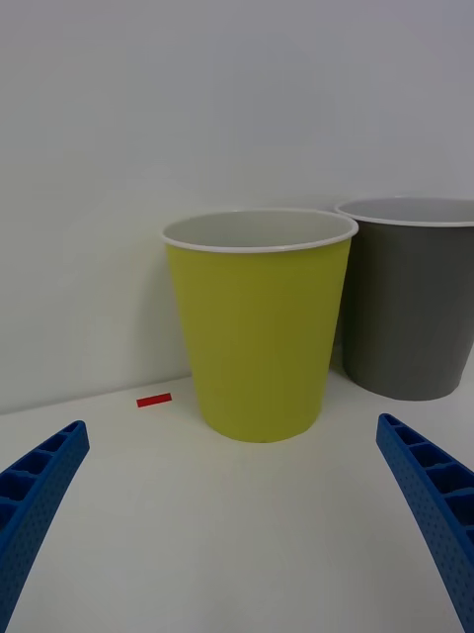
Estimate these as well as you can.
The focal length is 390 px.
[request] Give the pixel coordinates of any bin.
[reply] (259, 325)
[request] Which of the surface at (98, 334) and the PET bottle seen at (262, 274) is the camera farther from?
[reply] can't see any PET bottle
